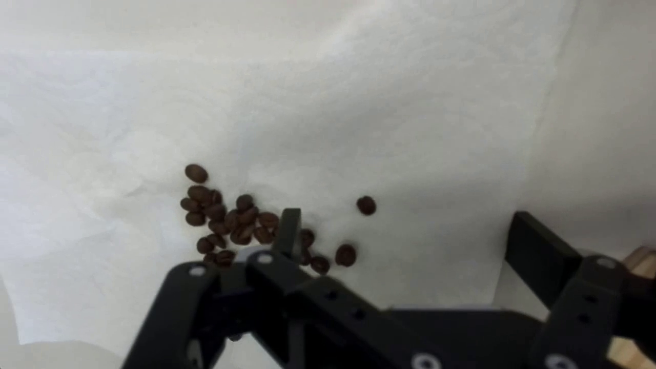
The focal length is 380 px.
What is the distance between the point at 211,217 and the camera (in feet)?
0.58

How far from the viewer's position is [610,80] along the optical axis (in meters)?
0.13

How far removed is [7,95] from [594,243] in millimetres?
265

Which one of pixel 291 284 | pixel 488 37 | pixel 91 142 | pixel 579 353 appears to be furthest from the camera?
pixel 91 142

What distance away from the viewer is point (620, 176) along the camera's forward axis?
140 millimetres

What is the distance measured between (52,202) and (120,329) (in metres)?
0.09

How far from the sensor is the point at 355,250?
174 millimetres

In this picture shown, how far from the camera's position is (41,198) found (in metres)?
0.20

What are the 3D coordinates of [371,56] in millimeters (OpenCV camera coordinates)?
(15, -47, 136)

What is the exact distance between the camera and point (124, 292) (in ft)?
0.70

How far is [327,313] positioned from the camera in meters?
0.09

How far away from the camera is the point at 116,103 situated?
0.536 feet

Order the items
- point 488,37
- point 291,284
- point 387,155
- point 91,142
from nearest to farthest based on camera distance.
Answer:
point 291,284 → point 488,37 → point 387,155 → point 91,142

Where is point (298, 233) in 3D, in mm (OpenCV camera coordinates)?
(-12, 18, 142)

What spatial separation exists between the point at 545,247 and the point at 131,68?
17.3cm

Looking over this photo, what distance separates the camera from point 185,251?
19.3cm

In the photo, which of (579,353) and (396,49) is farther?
(396,49)

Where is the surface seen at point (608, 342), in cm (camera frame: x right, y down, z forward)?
(5.6, 3.2, 7.6)

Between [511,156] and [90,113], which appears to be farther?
[90,113]

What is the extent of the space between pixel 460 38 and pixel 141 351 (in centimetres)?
13.0

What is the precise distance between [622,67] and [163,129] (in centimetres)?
17.5

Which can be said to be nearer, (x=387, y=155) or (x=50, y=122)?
(x=387, y=155)

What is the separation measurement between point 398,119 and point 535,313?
0.11 m
